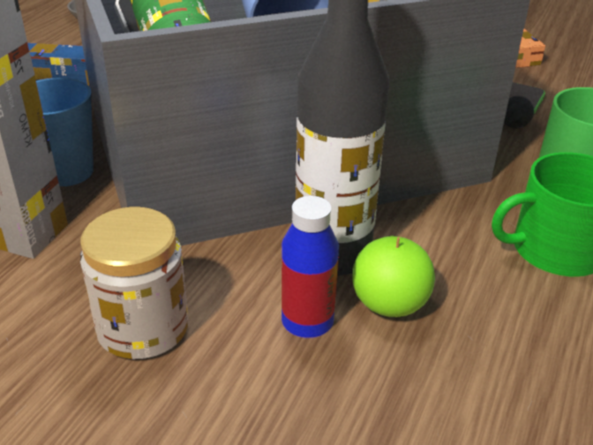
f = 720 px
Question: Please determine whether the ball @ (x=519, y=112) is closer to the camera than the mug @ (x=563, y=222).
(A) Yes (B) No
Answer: B

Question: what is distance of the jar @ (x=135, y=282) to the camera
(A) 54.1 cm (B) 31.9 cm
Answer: A

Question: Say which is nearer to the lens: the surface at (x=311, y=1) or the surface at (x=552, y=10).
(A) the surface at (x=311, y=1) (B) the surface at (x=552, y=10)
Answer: A

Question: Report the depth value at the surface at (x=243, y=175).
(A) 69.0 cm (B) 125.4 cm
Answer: A

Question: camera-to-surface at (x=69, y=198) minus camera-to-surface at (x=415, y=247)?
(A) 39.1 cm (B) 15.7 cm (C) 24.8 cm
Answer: B

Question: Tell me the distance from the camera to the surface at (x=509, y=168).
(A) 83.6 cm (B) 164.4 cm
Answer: A

